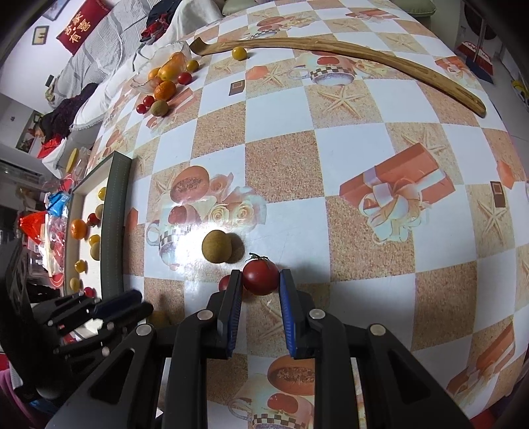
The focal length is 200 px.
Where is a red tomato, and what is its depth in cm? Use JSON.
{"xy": [260, 276], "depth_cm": 11.1}
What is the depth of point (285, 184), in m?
0.161
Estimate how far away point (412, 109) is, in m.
0.128
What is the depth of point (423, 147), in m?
0.121
